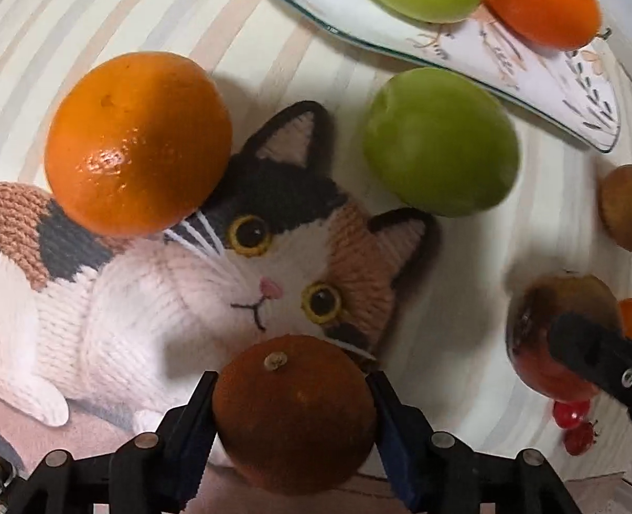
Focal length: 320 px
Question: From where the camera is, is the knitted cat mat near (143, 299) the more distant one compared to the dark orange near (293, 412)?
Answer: yes

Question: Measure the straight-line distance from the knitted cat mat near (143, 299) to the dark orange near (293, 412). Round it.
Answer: 0.08 m

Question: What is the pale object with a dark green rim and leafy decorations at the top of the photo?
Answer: It is a plate or tray with fruit on it.

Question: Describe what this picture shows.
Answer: A black gripper is around a dark orange fruit on a striped cloth with a cat design, with other fruit and a decorated plate nearby.

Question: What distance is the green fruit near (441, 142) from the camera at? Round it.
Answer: 0.09 m

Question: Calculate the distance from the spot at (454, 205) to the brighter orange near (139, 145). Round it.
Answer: 0.10 m

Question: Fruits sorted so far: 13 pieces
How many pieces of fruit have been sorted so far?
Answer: So far, 13 pieces of fruit have been sorted.

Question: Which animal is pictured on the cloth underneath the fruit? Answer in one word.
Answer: Cat

